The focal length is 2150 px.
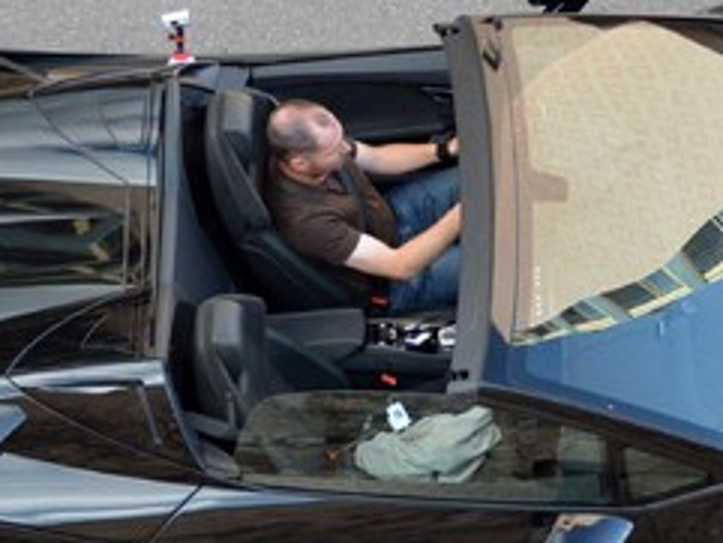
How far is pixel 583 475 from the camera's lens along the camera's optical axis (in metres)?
5.14

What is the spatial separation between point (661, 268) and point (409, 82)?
129 centimetres

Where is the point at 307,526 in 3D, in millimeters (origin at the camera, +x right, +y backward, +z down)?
(-131, -5226, 620)

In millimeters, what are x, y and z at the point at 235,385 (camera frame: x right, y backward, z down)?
(-309, -5273, 279)

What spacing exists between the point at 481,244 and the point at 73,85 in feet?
4.70

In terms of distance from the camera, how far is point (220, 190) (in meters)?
5.73

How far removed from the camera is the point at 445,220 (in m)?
6.01

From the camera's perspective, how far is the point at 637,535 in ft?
17.0

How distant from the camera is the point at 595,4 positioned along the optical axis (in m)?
7.50

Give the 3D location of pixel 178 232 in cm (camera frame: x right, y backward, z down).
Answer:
(-47, -559, -10)

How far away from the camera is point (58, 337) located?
5.37 meters

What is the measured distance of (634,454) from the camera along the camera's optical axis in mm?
5111

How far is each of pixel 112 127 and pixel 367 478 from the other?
4.24 feet

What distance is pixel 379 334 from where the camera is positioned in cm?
579

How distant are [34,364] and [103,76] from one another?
1078 mm

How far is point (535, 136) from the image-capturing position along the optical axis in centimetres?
553

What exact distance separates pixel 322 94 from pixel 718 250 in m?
1.44

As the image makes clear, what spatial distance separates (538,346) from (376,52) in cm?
158
